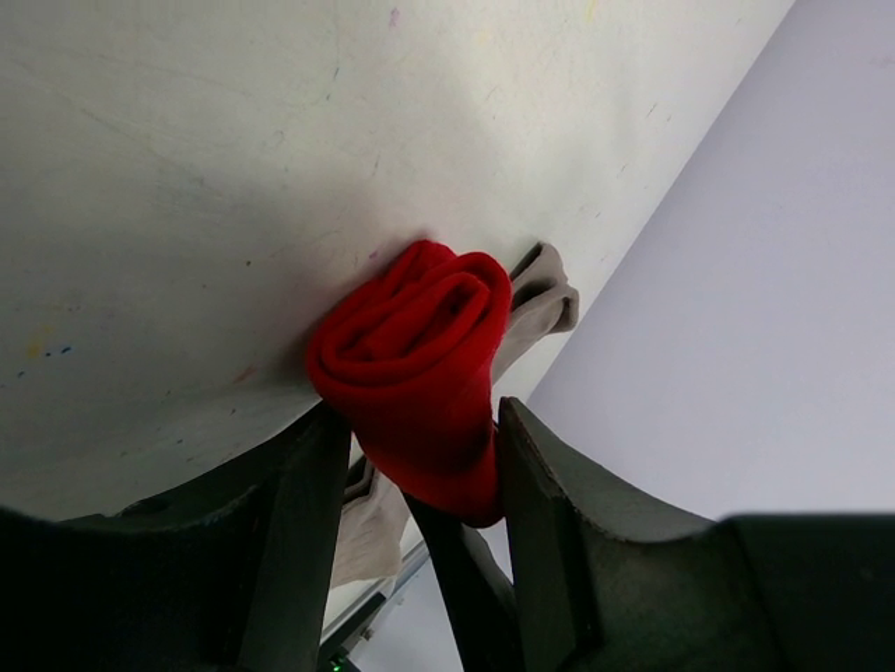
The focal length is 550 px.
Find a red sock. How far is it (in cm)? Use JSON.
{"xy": [402, 353], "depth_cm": 12.0}
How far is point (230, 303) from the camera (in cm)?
10.0
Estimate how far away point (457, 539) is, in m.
0.159
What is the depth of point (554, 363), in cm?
63.2
